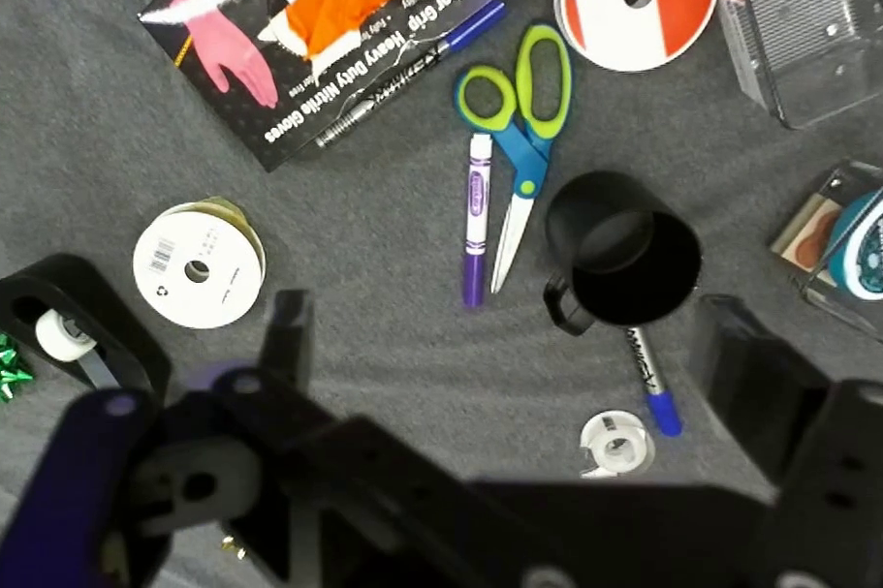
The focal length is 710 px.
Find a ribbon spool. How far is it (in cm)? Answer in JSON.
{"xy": [198, 257], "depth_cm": 55.0}
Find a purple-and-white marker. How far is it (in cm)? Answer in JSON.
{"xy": [482, 140], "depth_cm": 51.4}
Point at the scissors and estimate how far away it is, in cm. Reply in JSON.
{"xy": [525, 143], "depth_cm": 51.3}
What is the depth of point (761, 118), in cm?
51.1
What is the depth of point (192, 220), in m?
0.537
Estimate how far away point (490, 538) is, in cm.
7.4
